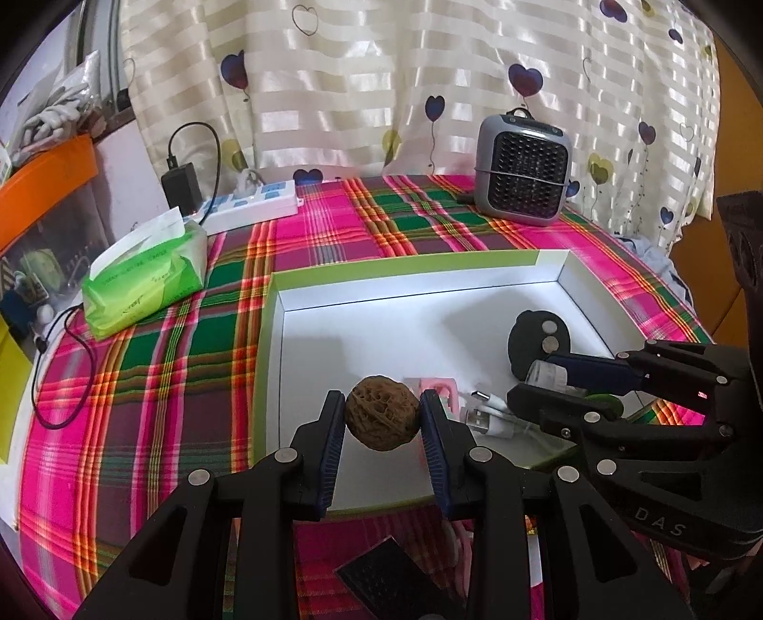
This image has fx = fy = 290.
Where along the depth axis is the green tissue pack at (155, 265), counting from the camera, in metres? 0.199 metres
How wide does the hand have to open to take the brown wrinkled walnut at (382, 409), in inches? 1.2 inches
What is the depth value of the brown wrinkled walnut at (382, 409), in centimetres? 11.0 centimetres
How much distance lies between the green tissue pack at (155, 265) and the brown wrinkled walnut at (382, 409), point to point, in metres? 0.234 metres
